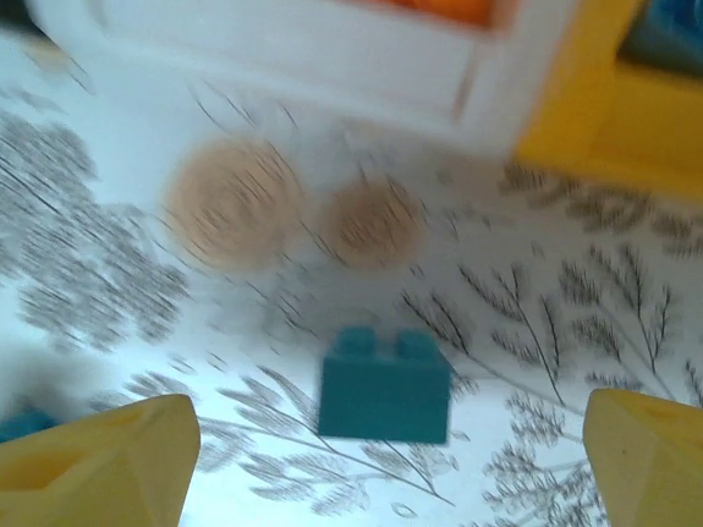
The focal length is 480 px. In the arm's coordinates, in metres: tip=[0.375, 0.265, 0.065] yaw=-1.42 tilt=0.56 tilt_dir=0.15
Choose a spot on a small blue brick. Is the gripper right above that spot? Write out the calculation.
Small blue brick: at (384, 391)
Going straight down, the gripper lands at: (391, 394)
Gap right in the picture ~ -0.001 m
Gap up in the picture ~ 0.000 m
Picture right, in the arm's axes = (cos(yaw), sin(yaw)) = (cos(-1.42), sin(-1.42)) = (0.150, -0.989)
Picture up, in the arm's axes = (-sin(yaw), cos(yaw)) = (0.989, 0.150)
Move = gap right * picture right + gap up * picture up = -0.001 * (0.150, -0.989) + 0.000 * (0.989, 0.150) = (0.000, 0.001) m
Goal = tip + move = (0.375, 0.265) + (0.000, 0.001) = (0.375, 0.266) m
Length of the move = sqrt(0.000**2 + 0.001**2) = 0.001 m
Lined up (within 0.02 m)? 0.001 < 0.02, so yes
